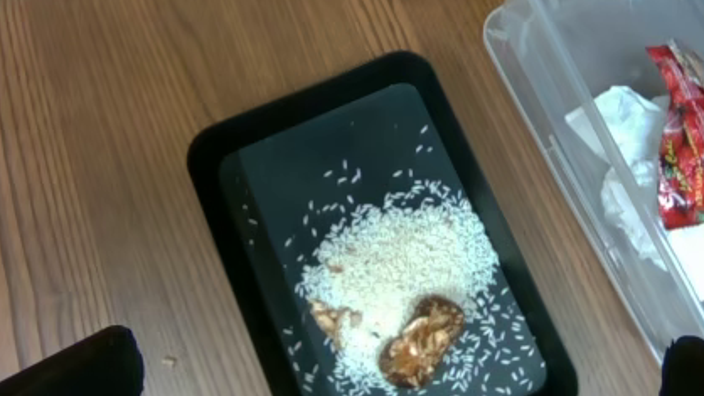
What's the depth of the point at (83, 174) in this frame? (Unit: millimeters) About 434 mm.
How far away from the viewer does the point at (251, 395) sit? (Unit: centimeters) That's 40.0 cm.
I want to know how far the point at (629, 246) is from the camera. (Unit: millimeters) Depth: 379 mm.
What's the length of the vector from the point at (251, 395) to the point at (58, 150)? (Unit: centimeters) About 23.6 cm.
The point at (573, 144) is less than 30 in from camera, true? Yes.
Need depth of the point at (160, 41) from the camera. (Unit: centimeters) Looks like 44.5 cm.
